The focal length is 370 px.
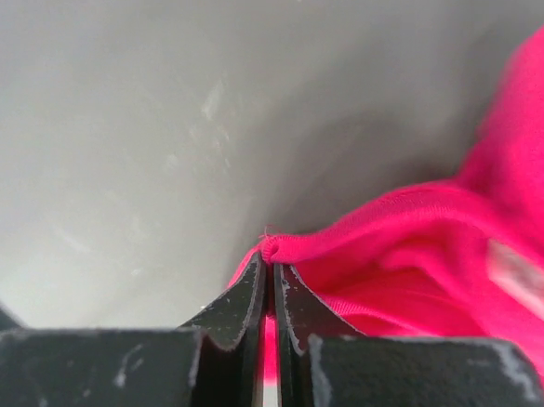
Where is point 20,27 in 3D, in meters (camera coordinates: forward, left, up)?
(0.162, 0.110, 0.077)

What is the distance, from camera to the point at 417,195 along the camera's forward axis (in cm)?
14.2

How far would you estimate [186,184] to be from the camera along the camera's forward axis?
7.06 inches

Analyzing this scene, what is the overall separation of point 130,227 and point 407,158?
0.142m

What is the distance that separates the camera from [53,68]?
0.166 metres

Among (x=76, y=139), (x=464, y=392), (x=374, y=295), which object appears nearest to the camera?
(x=464, y=392)

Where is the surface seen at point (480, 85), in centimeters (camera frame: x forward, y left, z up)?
(16.0, -9.3, 5.3)

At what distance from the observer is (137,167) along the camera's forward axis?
17.8 cm

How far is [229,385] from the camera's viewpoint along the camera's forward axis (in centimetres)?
4.6

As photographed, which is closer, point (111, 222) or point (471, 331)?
point (471, 331)

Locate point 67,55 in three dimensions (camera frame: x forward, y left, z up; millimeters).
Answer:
(164, 91, 66)

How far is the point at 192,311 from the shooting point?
20.1 centimetres

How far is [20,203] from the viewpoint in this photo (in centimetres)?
18.7

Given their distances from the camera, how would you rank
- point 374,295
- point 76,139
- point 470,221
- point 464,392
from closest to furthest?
point 464,392 < point 470,221 < point 374,295 < point 76,139

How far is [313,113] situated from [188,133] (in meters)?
0.059

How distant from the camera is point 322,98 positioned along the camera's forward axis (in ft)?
0.540

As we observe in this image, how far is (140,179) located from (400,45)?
13.4 cm

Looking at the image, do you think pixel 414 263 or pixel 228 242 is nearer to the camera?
pixel 414 263

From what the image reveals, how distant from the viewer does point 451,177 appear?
172 millimetres

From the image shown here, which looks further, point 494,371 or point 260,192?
point 260,192

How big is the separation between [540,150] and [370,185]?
75 millimetres

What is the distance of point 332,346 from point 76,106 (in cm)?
17.8

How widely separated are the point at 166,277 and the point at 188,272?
0.040ft
